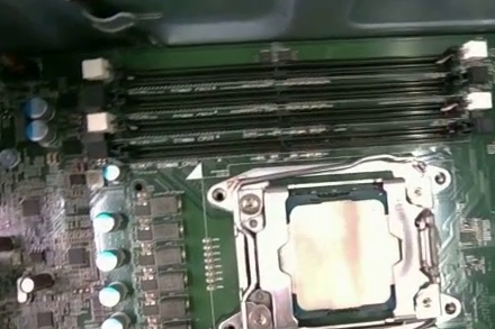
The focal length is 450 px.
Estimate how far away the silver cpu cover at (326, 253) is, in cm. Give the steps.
Real span: about 8.3 cm
Edge pixels: (238, 262), (437, 242)
Apparent span = sqrt((437 - 238)^2 + (262 - 242)^2) = 200 px
Depth = focal length * real span / apparent span = 450 * 8.3 / 200 = 18.7 cm
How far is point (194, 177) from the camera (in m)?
0.183
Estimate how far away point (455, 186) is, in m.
0.193
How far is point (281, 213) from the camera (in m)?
0.180
